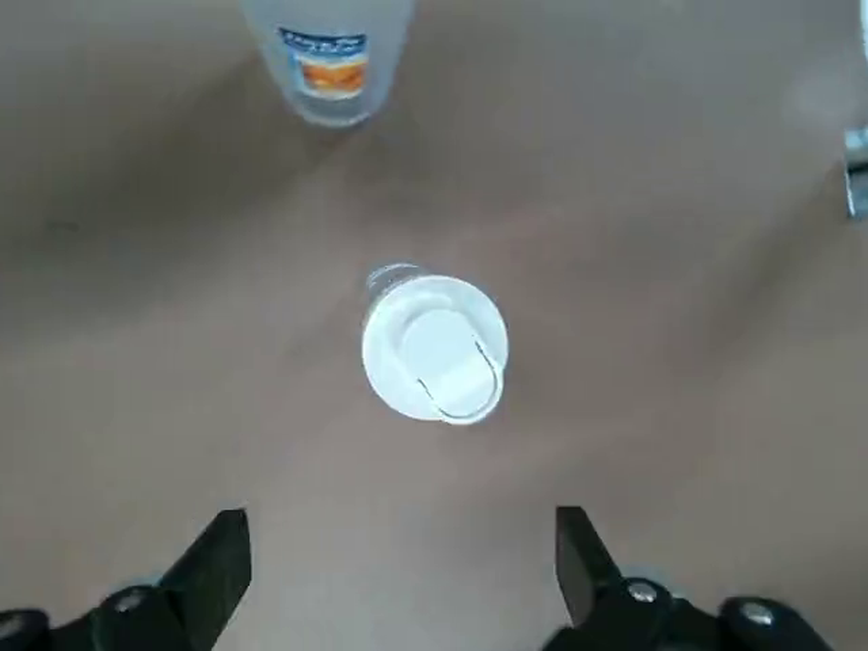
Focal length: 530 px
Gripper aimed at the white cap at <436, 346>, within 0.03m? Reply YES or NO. NO
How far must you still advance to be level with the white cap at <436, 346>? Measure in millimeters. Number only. 31
